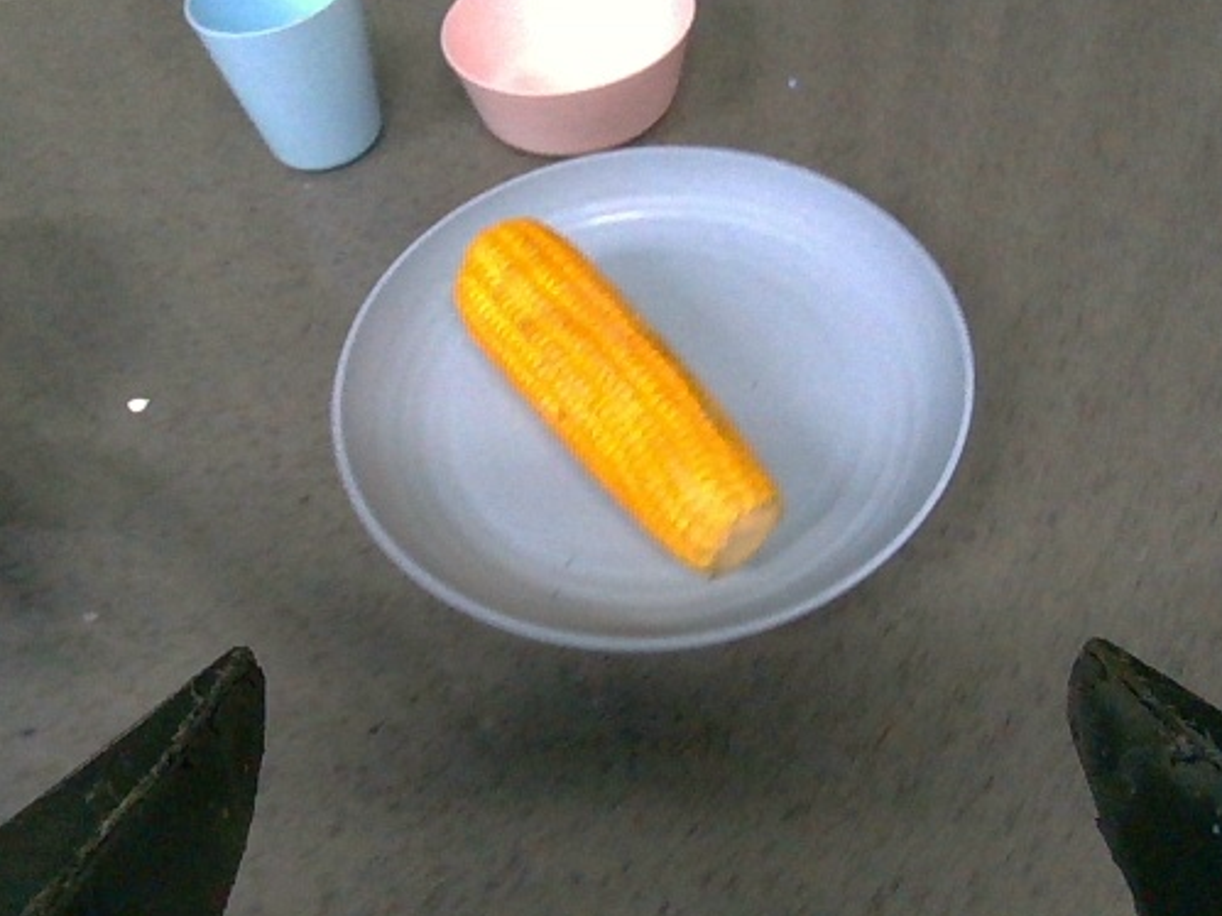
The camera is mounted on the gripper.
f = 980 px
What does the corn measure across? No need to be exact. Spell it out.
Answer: Five centimetres.
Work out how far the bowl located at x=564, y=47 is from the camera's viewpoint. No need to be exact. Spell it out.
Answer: Fifty centimetres.
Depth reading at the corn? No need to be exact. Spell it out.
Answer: Thirty-four centimetres.
